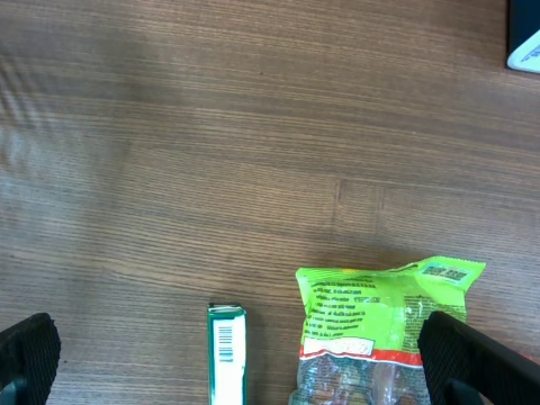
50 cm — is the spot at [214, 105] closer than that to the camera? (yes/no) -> Yes
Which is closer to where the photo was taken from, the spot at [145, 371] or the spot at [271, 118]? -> It looks like the spot at [145, 371] is nearer.
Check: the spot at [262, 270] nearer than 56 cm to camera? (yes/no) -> Yes
